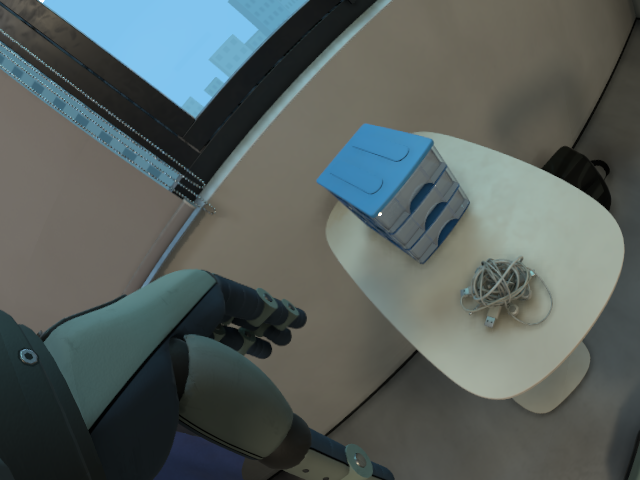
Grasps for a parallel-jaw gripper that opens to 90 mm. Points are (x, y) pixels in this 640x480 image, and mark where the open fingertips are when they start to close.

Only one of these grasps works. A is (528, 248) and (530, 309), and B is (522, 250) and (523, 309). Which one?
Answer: B

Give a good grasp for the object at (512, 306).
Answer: [[474, 272], [521, 304]]

